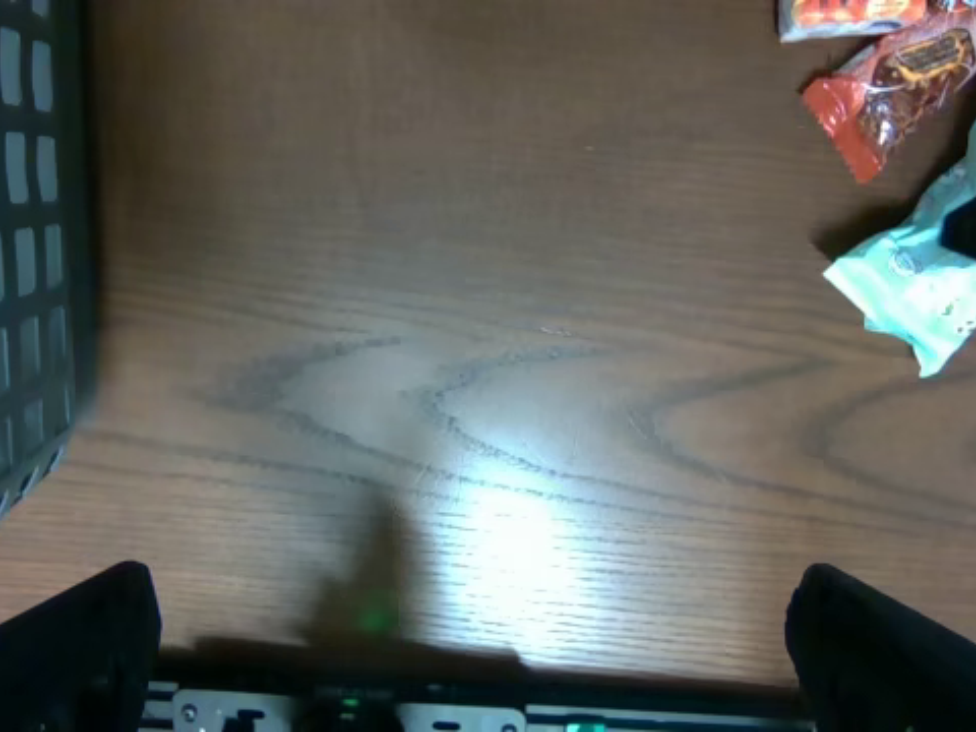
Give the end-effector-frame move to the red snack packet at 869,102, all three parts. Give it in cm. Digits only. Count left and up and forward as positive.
[-18.1, 5.0, 24.9]
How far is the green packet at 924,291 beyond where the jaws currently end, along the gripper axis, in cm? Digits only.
21.5
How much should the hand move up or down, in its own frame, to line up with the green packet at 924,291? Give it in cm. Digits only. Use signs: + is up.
-2.9
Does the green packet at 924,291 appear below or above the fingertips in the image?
above
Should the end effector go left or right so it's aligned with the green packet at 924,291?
right
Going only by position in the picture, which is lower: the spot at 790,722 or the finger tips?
the spot at 790,722
